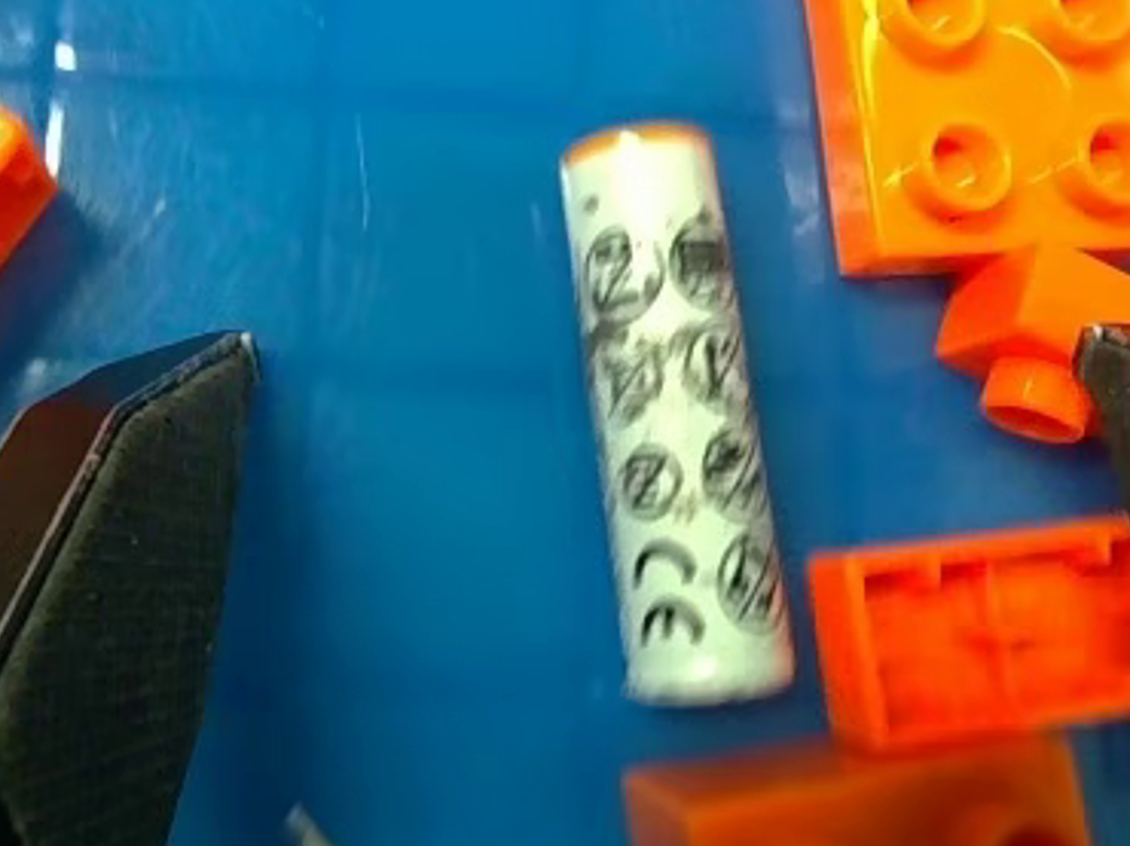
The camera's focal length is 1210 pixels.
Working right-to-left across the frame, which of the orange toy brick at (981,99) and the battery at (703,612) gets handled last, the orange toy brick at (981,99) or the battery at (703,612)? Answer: the battery
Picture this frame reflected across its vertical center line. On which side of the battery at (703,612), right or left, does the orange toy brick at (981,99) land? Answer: left
